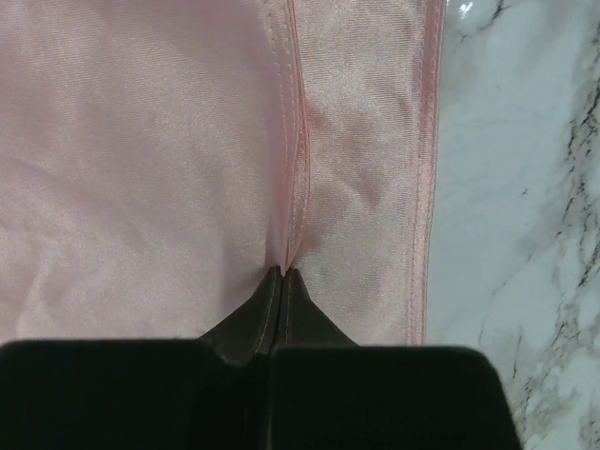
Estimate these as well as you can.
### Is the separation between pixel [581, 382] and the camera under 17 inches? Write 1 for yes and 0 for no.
1

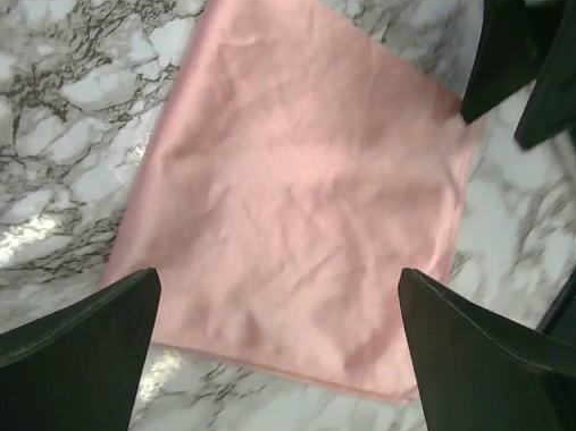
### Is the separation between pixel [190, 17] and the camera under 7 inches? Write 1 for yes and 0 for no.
0

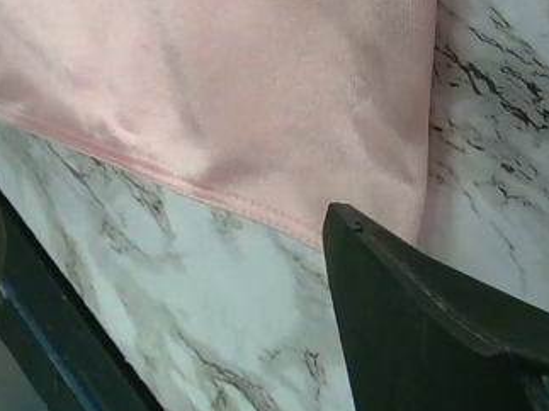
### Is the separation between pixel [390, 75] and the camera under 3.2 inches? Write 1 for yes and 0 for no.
0

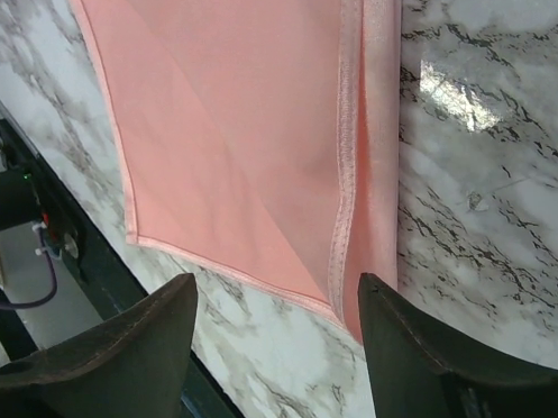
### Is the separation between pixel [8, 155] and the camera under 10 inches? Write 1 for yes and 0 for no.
0

